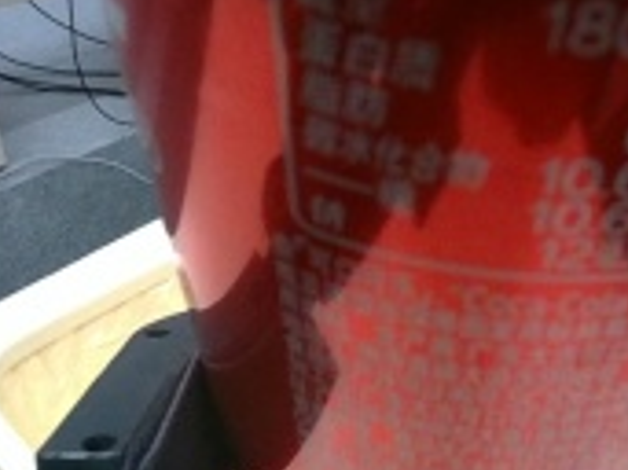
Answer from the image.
Q: At what distance from the camera does the spot at pixel (240, 288) appear?
A: 61 mm
Q: Which one's nearer, the spot at pixel (49, 321) or the can located at (527, 240)?
A: the can located at (527, 240)
Q: Is the spot at pixel (541, 244) farther from the camera than the spot at pixel (97, 358)?
A: no
Q: Which of these two is further from the camera: the spot at pixel (464, 251), the spot at pixel (82, 45)?
A: the spot at pixel (82, 45)
